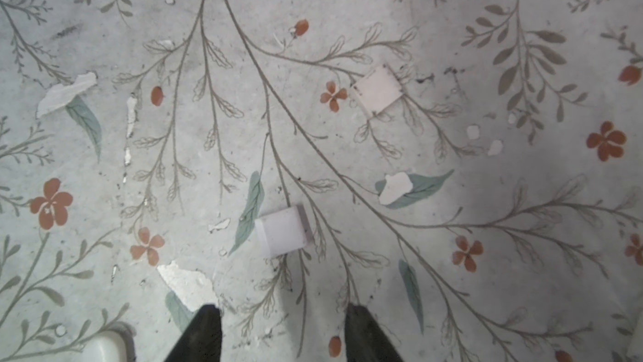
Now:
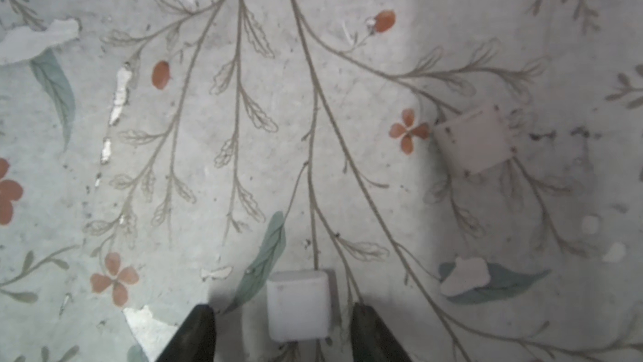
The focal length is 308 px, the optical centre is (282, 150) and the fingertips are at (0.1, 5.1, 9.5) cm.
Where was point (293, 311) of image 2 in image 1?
[276, 235]
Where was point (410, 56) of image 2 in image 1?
[323, 46]
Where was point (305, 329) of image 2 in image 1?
[289, 246]
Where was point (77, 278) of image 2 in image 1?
[120, 252]
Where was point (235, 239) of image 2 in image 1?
[228, 198]
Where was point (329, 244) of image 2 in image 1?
[295, 186]
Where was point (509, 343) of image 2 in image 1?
[437, 229]
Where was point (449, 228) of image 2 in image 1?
[375, 156]
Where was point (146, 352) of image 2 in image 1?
[178, 295]
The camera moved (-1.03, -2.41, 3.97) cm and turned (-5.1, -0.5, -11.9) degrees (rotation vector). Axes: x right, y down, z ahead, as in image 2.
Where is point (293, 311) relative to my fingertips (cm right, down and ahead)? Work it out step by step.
In image 1: (276, 235)
Lens distortion: small
With the camera's turn undone = (276, 235) rotated by (5.1, 0.5, 11.9) degrees = (265, 204)
Shift in y = 204 − 311 = -107 px
Pixels from centre = 204 − 150 = 54 px
Depth = (focal length × move down − pixels from centre × move ahead) / shift = (308 × (-2.41) − 54 × 3.97) / (-107) = (-742.28 − 214.38) / (-107) = -956.66 / (-107) = 8.9 cm
Right of the camera ≈ 0.3 cm
Down from the camera ≈ 4.4 cm
From the fingertips = (right, down, depth) − fingertips = (0.3, 4.4, 8.9) − (0.1, 5.1, 9.5) = (0.2, -0.7, -0.6) cm
Between the fingers? yes
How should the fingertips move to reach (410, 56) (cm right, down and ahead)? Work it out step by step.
In image 1: (323, 46)
Lens distortion: small
With the camera's turn undone = (323, 46) rotated by (5.1, 0.5, 11.9) degrees = (351, 26)
Shift in x = 351 − 410 = -59 px
Pixels from centre = 351 − 282 = 69 px
Depth = (focal length × move right − pixels from centre × move ahead) / shift = (308 × (-1.03) − 69 × 3.97) / (-59) = (-317.24 − 273.93) / (-59) = -591.17 / (-59) = 10.0 cm
Right of the camera ≈ 4.2 cm
Down from the camera ≈ -2.8 cm
From the fingertips = (right, down, depth) − fingertips = (4.2, -2.8, 10.0) − (0.1, 5.1, 9.5) = (4.1, -7.9, 0.5) cm
Between the fingers? no
